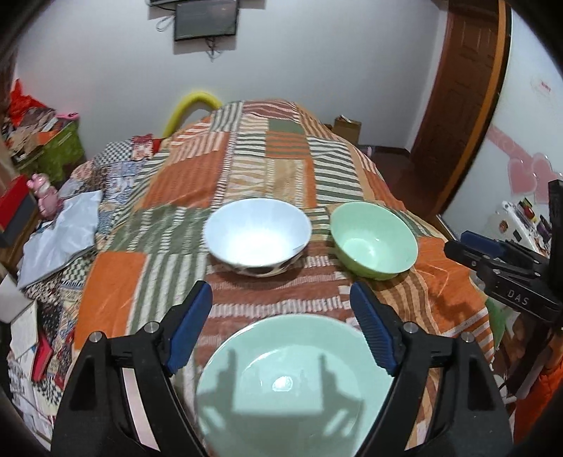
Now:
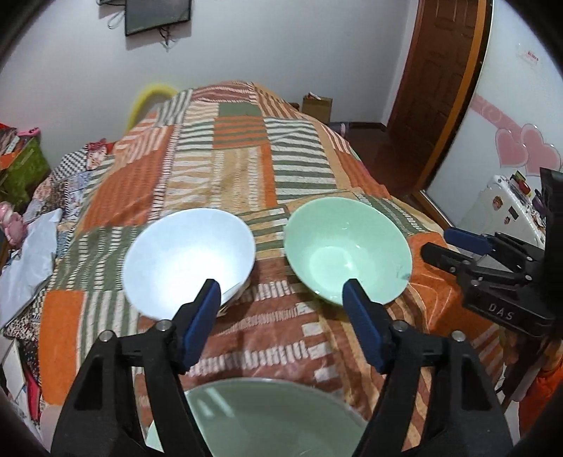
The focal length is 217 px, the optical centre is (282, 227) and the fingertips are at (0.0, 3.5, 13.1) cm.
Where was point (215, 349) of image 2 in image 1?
[273, 298]
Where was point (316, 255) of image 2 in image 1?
[349, 242]
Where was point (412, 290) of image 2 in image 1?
[417, 274]
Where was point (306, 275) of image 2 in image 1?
[342, 254]
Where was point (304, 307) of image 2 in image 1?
[340, 274]
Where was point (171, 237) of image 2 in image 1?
[241, 217]
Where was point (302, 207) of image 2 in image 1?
[342, 206]
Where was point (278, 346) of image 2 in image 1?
[321, 298]
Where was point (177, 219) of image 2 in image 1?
[247, 204]
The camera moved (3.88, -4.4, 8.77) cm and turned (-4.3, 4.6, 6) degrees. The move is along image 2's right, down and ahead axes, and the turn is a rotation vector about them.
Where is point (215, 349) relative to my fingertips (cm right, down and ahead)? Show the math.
In image 1: (273, 298)
Lens distortion: too large to triangulate
Depth by eye: about 16.9 cm
Right of the camera: about -6.1 cm
Down from the camera: about 11.3 cm
Offset = (right, down, depth) - fingertips = (-6.1, 11.3, 16.9) - (0.0, 3.5, 13.1) = (-6.1, 7.8, 3.8) cm
Is that point where the fingertips would close? no
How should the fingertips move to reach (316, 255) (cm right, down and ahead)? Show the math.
In image 1: (349, 242)
Lens distortion: small
Corrected for the turn = (349, 242) rotated by (4.3, -4.6, -6) degrees = (331, 220)
Disparity in y = 220 - 255 = -35 px
Pixels from centre = 220 - 227 = -7 px
Depth = (focal length * move down - pixels from centre * move ahead) / disparity = (217 * (-4.4) - (-7) * 8.77) / (-35) = (-954.8 - (-61.39)) / (-35) = -893.41 / (-35) = 25.5 cm
Right of the camera: about 4.1 cm
Down from the camera: about 3.4 cm
Offset = (right, down, depth) - fingertips = (4.1, 3.4, 25.5) - (0.0, 3.5, 13.1) = (4.1, -0.1, 12.4) cm
Is that point where the fingertips would close? no
